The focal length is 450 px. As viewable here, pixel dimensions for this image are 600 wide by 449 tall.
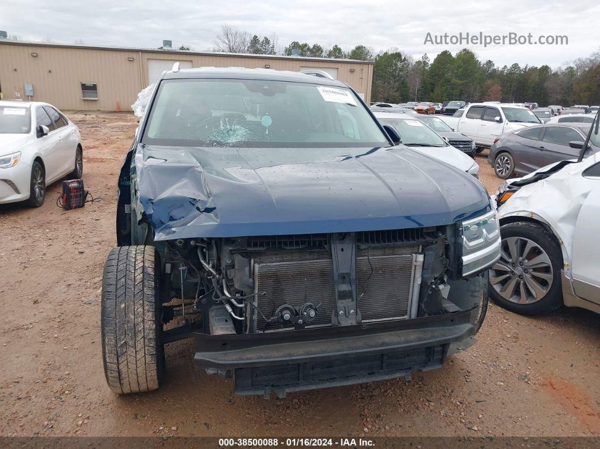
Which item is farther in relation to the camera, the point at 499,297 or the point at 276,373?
the point at 499,297

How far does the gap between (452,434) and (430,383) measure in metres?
0.46

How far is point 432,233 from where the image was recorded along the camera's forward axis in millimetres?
2434

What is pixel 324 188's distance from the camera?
7.70 ft

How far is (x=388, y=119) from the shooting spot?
9.08 meters

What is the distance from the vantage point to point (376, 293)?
2428 millimetres

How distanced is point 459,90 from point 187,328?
7900cm

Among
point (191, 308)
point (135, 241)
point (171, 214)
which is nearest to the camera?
point (171, 214)

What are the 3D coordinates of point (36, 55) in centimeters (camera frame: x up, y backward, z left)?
(1045, -2747, 1625)

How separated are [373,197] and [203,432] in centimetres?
160

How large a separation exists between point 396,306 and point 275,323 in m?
0.69

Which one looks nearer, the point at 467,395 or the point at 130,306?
the point at 130,306

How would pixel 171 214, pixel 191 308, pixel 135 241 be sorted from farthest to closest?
1. pixel 135 241
2. pixel 191 308
3. pixel 171 214

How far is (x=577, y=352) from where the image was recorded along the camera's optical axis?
344 cm

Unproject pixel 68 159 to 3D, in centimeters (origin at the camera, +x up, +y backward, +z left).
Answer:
(122, -839, 436)

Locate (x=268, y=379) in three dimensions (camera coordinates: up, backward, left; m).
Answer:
(-0.77, -2.20, 0.16)

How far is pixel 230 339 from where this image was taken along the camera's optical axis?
2113 mm

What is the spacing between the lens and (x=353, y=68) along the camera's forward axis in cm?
3278

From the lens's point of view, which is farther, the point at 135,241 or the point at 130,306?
the point at 135,241

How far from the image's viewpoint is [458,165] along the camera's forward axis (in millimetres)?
7414

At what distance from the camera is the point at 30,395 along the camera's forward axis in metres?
2.73

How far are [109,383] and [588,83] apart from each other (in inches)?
2678

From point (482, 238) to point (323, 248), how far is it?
93 cm
